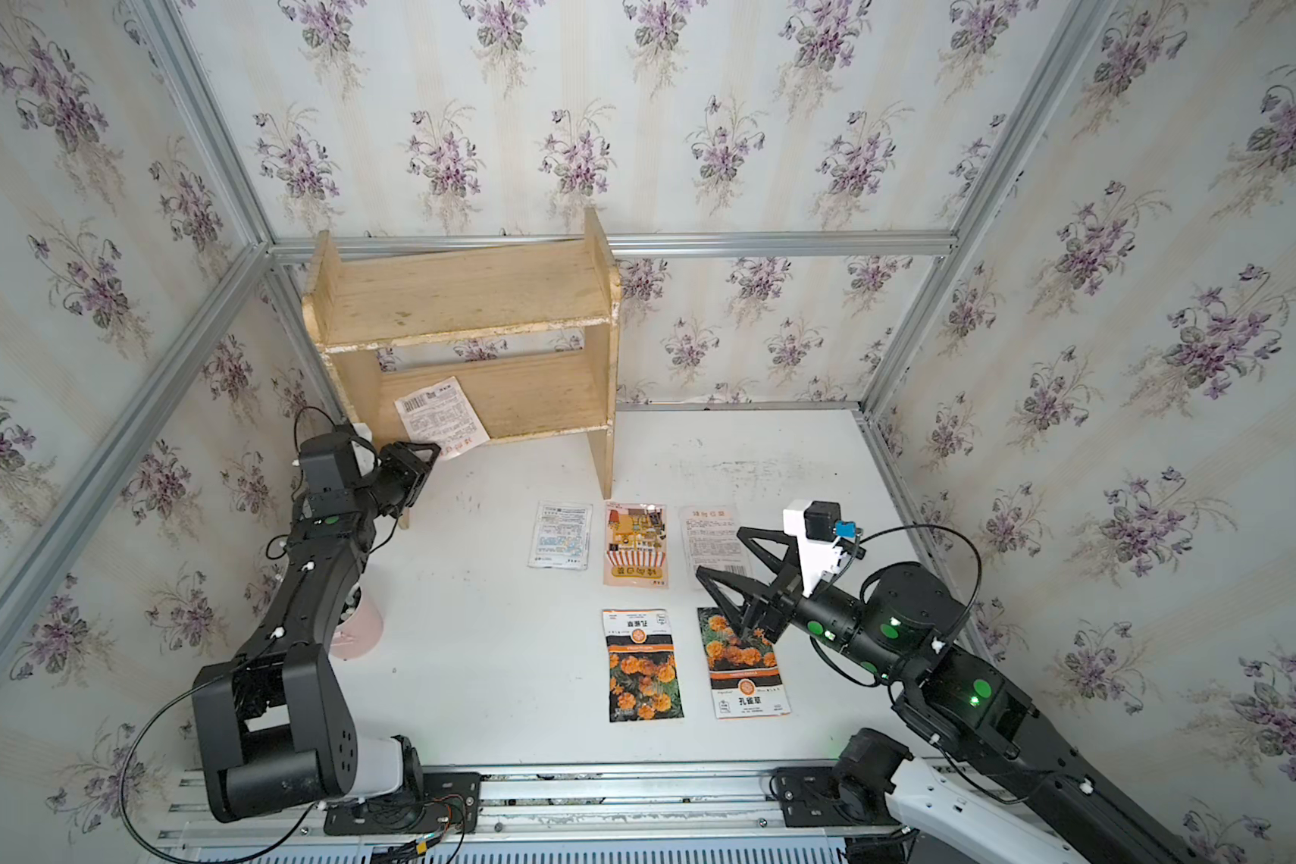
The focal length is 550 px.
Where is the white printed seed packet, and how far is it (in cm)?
(562, 530), 102.2 cm
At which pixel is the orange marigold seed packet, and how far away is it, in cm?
(643, 682), 84.6 cm
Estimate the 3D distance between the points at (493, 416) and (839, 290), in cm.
70.7
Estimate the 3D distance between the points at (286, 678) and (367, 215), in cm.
79.1
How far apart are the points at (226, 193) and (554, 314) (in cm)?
57.1
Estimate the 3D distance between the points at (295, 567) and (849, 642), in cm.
55.0
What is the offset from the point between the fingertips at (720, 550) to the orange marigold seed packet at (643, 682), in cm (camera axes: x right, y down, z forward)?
-6.6, 23.7, 21.6
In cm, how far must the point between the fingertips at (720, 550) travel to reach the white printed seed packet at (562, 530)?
44.0
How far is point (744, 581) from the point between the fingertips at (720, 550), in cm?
8.0
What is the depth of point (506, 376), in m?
0.99
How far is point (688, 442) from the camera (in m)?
1.17
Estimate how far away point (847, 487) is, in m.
1.10
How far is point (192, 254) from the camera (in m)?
0.81
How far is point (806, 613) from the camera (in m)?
0.56
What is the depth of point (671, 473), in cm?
112.6
